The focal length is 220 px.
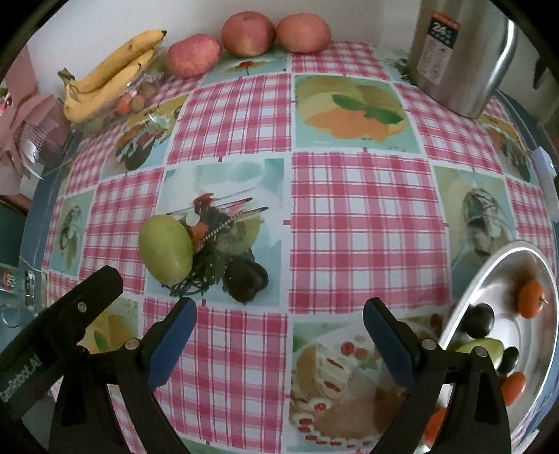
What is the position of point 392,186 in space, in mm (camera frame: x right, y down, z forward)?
(87, -41, 144)

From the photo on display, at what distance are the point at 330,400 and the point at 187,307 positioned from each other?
4.44 inches

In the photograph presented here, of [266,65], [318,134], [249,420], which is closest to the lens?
[249,420]

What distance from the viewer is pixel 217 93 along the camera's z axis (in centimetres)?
19.5

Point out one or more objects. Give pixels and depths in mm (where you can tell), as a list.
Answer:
- dark fruit (245, 281): 124 mm
- metal bowl (464, 297)

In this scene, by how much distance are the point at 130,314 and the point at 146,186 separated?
0.122 metres

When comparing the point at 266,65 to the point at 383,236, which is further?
the point at 266,65

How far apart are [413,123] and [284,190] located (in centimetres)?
14.7

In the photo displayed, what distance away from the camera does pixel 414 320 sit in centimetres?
11.9

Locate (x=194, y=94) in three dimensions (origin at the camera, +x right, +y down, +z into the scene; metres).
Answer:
(-0.103, -0.180, 0.204)

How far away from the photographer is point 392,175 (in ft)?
0.479

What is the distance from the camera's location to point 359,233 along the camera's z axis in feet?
0.456

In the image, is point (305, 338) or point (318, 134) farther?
point (318, 134)

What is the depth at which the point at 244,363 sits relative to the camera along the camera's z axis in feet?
0.421

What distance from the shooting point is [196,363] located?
0.132m

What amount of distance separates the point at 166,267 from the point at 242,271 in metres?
0.050

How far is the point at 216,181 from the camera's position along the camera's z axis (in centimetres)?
16.5

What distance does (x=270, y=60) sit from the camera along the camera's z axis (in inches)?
8.16
